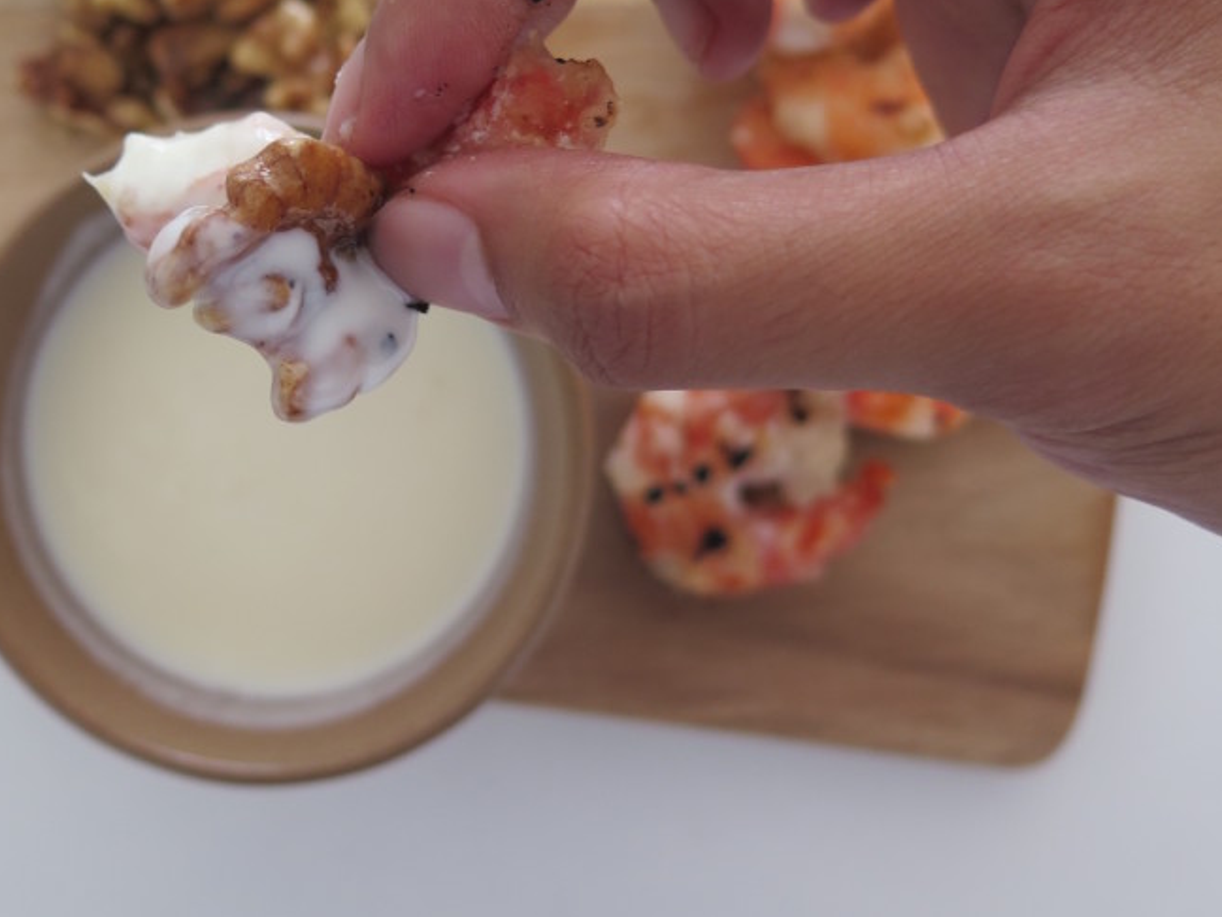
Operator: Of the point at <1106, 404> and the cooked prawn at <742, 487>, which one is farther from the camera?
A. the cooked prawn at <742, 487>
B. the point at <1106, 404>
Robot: A
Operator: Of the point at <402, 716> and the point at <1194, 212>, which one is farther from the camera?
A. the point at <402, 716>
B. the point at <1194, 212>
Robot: A
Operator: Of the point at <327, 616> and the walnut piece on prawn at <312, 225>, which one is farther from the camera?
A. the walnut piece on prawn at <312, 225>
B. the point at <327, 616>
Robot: B
